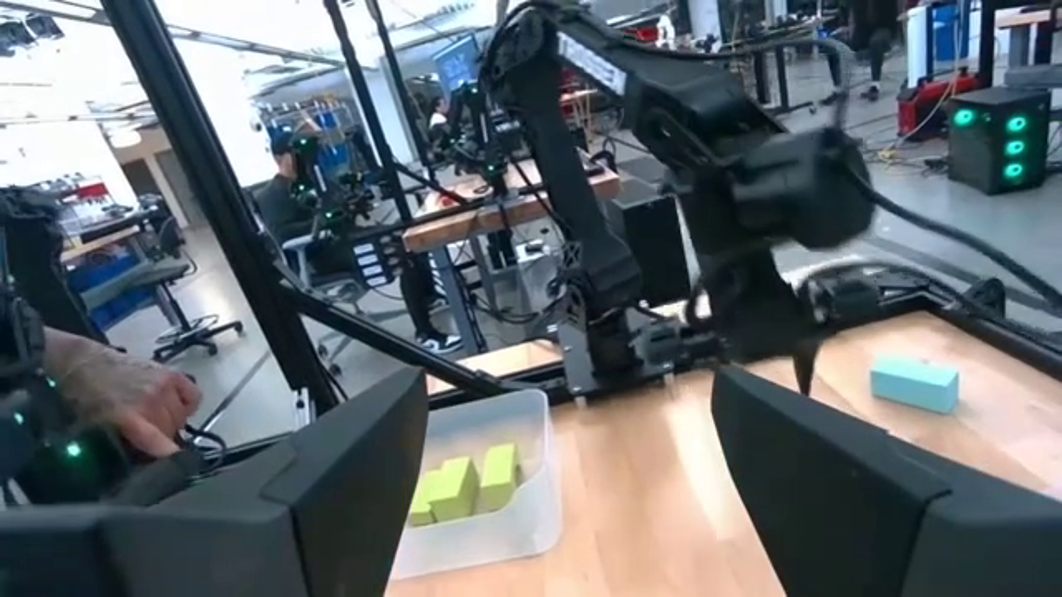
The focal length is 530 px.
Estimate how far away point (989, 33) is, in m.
3.293
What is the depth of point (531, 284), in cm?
295.4
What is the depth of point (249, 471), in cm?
6.2
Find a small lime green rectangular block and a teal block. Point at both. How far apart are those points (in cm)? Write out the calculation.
Small lime green rectangular block: at (455, 486), depth ~ 49.8 cm
Teal block: at (913, 382), depth ~ 47.2 cm
Gap across the image ~ 42.8 cm
Depth gap = 49.8 - 47.2 = 2.6 cm
Distance = sqrt(gap across the image**2 + depth gap**2) = sqrt(42.8**2 + 2.6**2) = 42.9 cm
